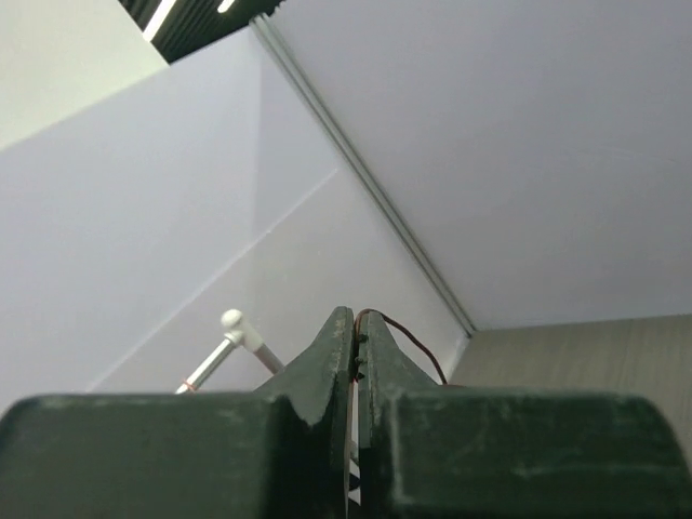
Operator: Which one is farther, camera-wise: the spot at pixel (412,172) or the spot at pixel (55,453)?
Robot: the spot at pixel (412,172)
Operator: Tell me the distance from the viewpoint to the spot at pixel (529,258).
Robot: 1.029 meters
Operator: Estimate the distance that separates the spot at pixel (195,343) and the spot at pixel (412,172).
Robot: 0.592 meters
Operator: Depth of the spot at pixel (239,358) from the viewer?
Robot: 0.867 meters
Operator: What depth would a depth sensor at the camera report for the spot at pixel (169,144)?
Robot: 0.879 meters
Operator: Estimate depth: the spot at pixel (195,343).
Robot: 0.836 meters
